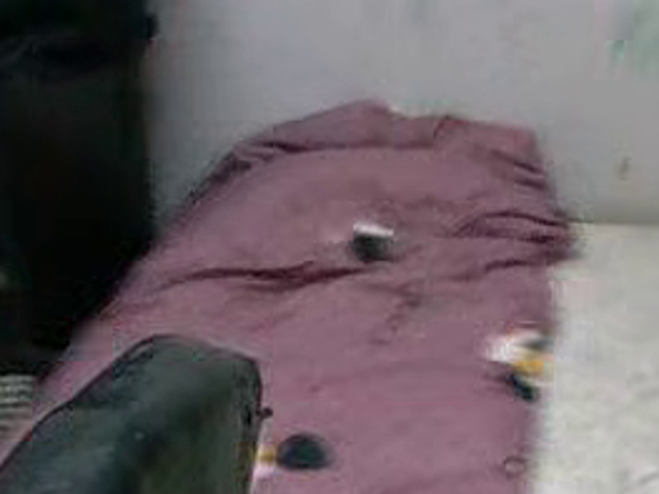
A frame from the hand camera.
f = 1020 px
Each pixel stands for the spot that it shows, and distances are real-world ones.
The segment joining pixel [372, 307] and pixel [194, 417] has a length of nine hundred twenty-five millimetres.
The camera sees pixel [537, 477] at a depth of seven hundred seventy millimetres.
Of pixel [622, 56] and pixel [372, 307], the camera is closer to pixel [372, 307].
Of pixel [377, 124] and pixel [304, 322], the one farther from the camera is pixel [377, 124].
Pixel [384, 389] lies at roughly eight hundred seventy millimetres from the camera.
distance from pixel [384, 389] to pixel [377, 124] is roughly five hundred four millimetres
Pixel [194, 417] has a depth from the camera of eighty-six millimetres.
